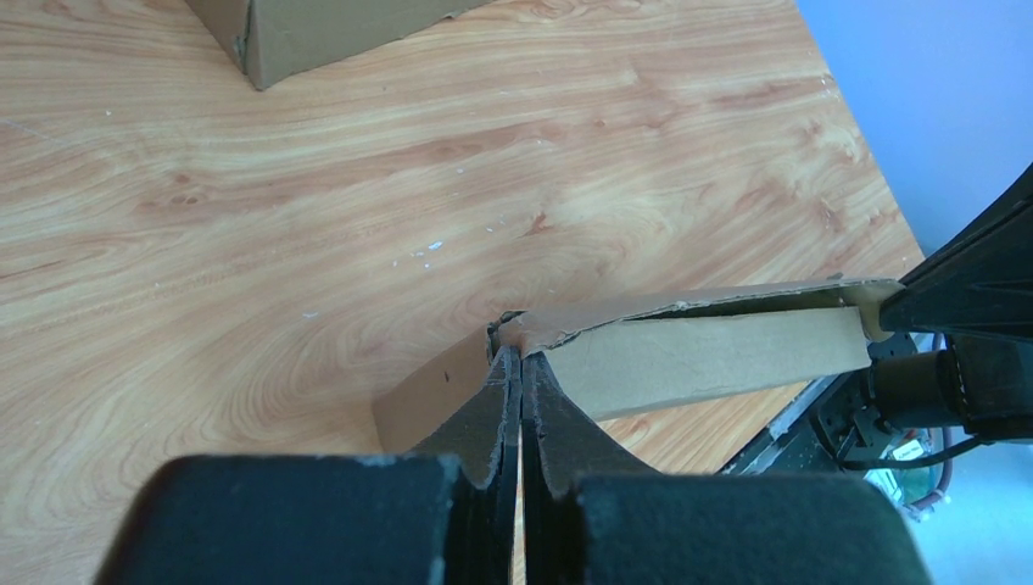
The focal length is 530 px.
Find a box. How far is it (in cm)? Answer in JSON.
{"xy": [654, 352], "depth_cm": 18.1}
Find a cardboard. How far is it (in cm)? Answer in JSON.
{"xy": [282, 37], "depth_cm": 25.3}
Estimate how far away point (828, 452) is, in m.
0.421
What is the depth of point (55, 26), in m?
0.234
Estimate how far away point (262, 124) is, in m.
0.269
